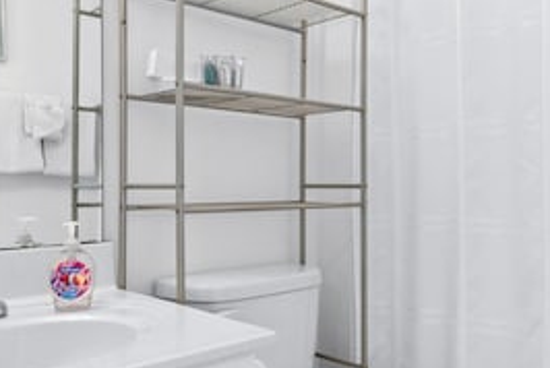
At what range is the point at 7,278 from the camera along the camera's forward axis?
118cm

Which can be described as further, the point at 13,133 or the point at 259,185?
the point at 259,185

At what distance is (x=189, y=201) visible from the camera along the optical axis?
1.51m

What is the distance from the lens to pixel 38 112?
1228 millimetres

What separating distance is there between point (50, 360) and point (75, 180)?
0.40 metres

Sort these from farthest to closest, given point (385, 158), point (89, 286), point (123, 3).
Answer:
1. point (385, 158)
2. point (123, 3)
3. point (89, 286)

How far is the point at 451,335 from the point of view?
4.81ft

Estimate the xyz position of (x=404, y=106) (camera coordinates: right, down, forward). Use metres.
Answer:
(0.34, -0.20, 1.59)

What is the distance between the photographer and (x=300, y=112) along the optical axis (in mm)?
1661

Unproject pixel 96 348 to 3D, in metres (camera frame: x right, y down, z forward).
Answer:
(-0.30, 0.28, 1.04)

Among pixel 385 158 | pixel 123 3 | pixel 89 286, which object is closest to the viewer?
pixel 89 286

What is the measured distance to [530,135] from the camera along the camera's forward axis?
52.0 inches

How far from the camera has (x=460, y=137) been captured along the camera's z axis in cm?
144

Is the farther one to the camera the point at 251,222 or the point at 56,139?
the point at 251,222

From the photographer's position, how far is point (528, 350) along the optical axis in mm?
1302

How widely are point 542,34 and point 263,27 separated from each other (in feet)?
2.44

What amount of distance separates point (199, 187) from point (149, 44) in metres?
0.36

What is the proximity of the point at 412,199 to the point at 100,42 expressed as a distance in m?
0.85

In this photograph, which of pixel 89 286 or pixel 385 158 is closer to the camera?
pixel 89 286

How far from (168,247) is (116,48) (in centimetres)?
47

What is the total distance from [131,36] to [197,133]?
0.28 metres

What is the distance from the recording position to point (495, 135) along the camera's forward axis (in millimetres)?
1387

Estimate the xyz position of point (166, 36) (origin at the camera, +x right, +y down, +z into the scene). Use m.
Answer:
(-0.26, -0.35, 1.48)
